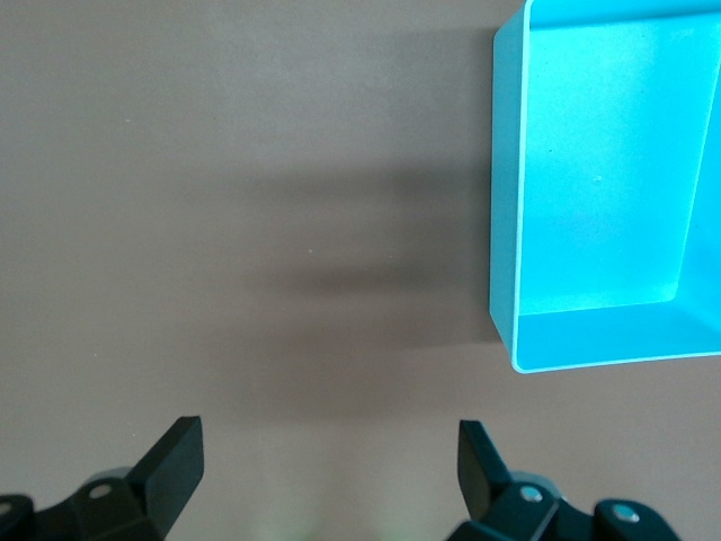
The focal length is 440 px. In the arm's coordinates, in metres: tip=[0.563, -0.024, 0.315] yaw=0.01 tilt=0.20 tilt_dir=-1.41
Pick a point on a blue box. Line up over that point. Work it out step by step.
Blue box: at (606, 188)
Where the gripper would land: (340, 236)
Offset right in the image: about 0.283 m
Offset up in the image: about 0.047 m
Image right, in the arm's axes = (cos(yaw), sin(yaw)) = (cos(0.01), sin(0.01)) = (1.000, 0.010)
Image up, in the arm's axes = (-sin(yaw), cos(yaw)) = (-0.010, 1.000)
Move = offset right * image right + offset up * image up = 0.283 * (1.000, 0.010) + 0.047 * (-0.010, 1.000) = (0.283, 0.050) m
Goal = tip + move = (0.563, -0.024) + (0.283, 0.050) = (0.846, 0.026) m
Length of the move = sqrt(0.283^2 + 0.050^2) = 0.287 m
Lined up already (within 0.02 m)? 0.287 >= 0.02, so no
